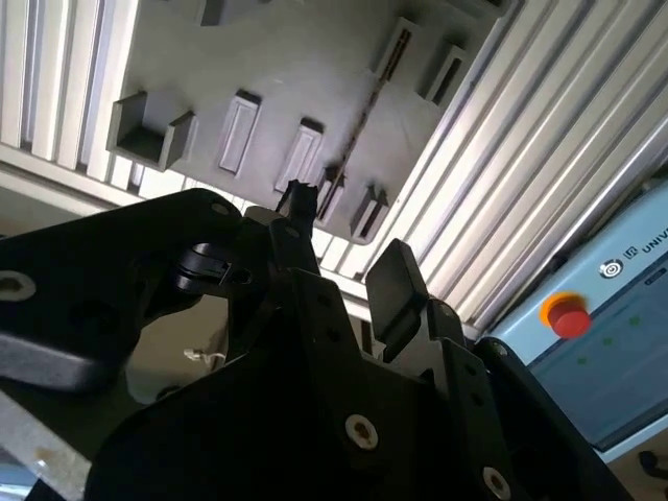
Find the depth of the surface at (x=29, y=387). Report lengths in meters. 0.059 meters.
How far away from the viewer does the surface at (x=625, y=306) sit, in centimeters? 34.3 centimeters.
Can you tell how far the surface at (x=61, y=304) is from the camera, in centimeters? 6.3 centimeters.
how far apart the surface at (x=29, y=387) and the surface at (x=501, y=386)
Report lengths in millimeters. 98 millimeters.
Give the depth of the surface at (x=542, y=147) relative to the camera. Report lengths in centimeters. 30.6 centimeters.
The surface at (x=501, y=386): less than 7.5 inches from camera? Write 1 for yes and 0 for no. 1
